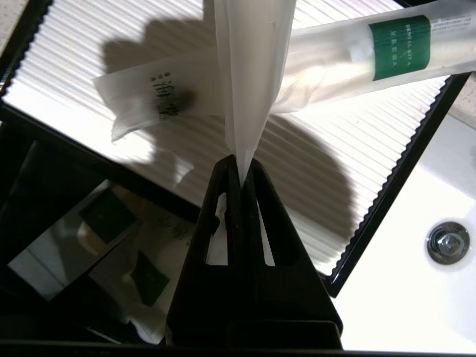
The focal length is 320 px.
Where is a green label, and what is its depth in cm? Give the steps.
Pixel: (401, 33)
Endpoints: (375, 51), (429, 42)
Size in pixels = √((429 − 375)² + (51 − 42)²) = 55 px
True size ≈ 2.9 cm
Distance = focal length × true size ÷ size in pixels = 320 × 2.9 ÷ 55 = 16.9 cm
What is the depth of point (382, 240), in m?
0.420
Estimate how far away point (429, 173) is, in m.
0.393
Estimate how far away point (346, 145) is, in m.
0.184
